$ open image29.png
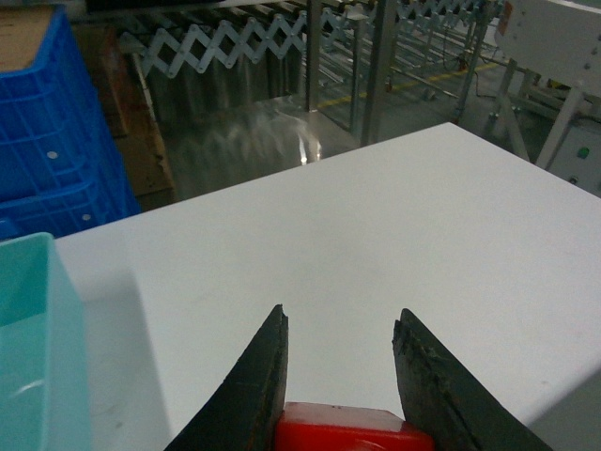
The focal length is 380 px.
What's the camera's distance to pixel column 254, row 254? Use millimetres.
Around 502 mm
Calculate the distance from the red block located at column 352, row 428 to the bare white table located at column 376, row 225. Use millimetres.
Around 492 mm
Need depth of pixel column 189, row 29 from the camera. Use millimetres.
Around 1270 mm
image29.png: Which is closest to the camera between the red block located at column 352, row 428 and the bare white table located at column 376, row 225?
The red block
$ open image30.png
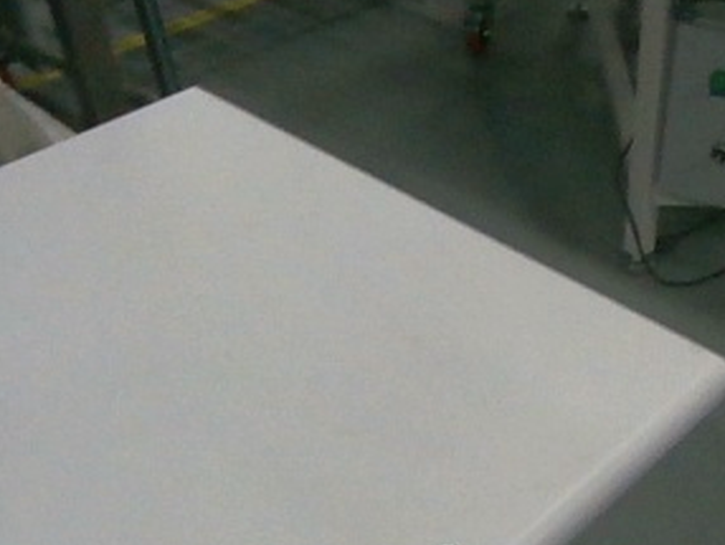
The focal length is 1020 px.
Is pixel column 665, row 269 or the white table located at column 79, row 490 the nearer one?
The white table located at column 79, row 490
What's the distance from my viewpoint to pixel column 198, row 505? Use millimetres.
Around 469 mm
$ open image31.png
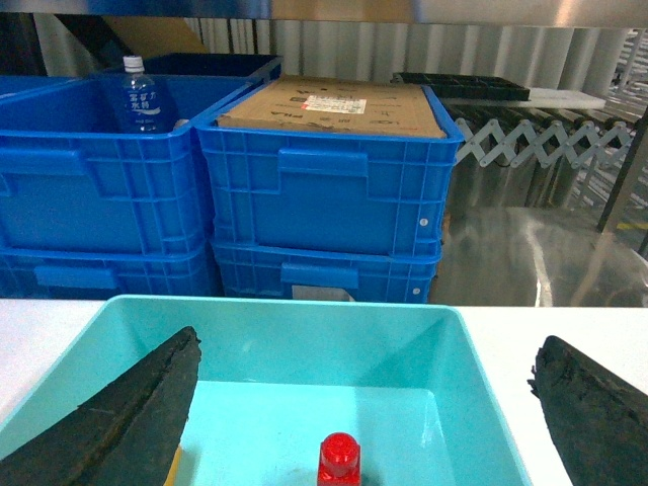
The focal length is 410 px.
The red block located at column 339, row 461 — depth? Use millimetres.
Around 275 mm
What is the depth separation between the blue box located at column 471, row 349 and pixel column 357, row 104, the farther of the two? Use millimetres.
Around 342 mm
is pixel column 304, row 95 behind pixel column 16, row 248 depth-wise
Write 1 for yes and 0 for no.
1
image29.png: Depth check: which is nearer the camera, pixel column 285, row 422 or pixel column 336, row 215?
Pixel column 285, row 422
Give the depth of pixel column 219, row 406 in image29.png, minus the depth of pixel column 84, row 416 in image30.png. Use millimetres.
-463 mm
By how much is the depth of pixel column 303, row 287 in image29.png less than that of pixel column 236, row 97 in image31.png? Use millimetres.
208 mm
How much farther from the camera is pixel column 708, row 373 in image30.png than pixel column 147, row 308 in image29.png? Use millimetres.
66 mm
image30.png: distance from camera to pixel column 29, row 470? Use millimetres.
Around 504 mm
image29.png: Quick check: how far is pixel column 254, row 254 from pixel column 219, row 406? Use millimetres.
Around 439 mm
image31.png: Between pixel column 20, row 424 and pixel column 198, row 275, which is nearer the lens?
Pixel column 20, row 424
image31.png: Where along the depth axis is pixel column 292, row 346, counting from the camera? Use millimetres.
Around 383 mm
